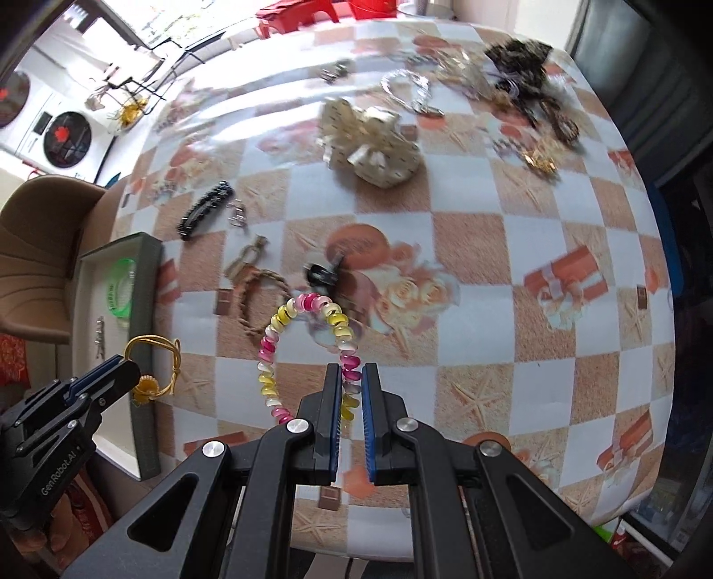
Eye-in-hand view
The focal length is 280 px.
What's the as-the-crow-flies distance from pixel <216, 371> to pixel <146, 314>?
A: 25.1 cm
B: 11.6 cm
B
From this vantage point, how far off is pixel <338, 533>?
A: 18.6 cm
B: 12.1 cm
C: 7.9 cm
A
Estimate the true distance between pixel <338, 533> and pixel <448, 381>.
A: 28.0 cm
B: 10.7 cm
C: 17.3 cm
C
